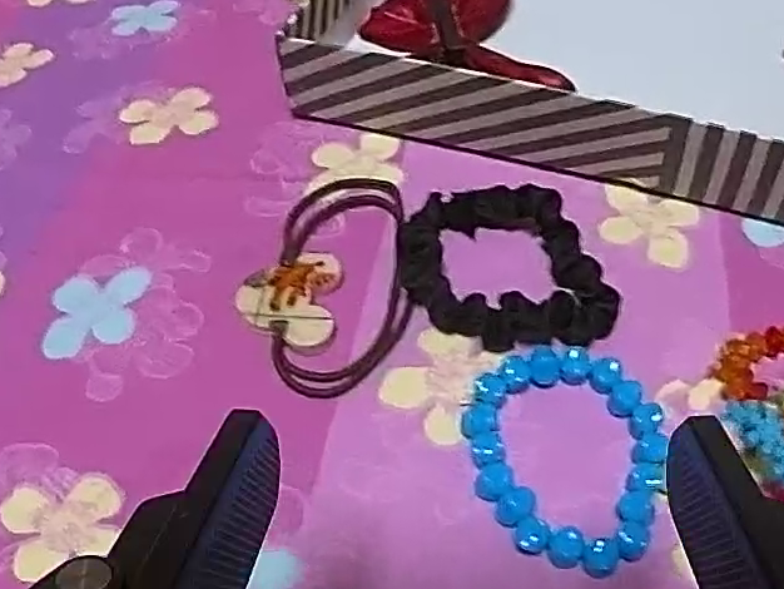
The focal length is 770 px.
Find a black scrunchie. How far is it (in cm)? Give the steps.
Position in the image: (580, 311)
Edges: (399, 277), (596, 261)
Span in the image = sqrt((596 - 399)^2 + (277 - 261)^2) = 198 px
True span: about 6.2 cm
Depth = focal length * true span / span in the image = 770 * 6.2 / 198 = 24.1 cm
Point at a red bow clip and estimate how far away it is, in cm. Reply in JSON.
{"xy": [441, 16], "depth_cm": 31.1}
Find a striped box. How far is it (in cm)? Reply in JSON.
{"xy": [608, 142], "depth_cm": 26.0}
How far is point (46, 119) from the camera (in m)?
0.31
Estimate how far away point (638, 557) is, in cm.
18.4
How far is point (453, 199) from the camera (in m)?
0.26
